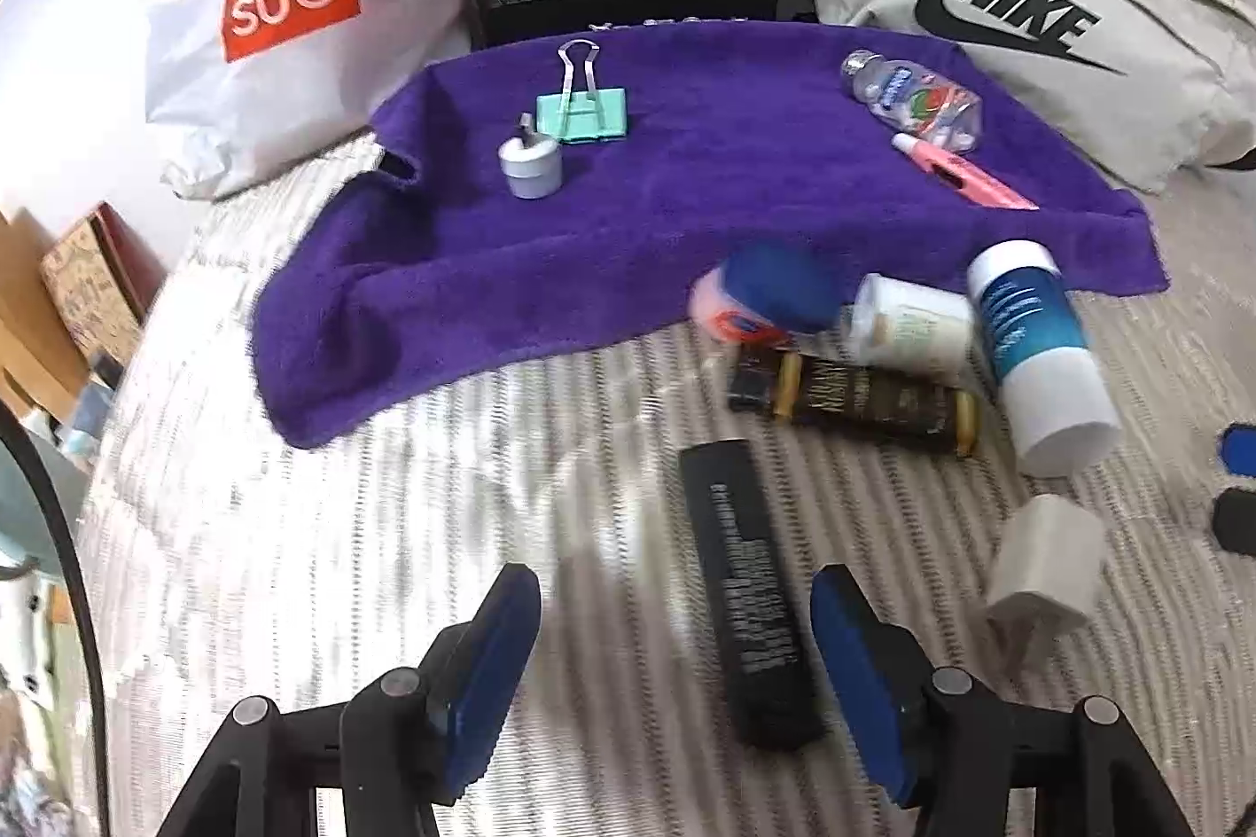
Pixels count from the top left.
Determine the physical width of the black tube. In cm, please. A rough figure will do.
2 cm
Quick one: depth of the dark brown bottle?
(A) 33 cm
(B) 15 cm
B
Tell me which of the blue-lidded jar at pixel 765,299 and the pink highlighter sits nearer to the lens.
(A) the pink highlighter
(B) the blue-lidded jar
B
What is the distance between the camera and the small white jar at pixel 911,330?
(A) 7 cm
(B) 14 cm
B
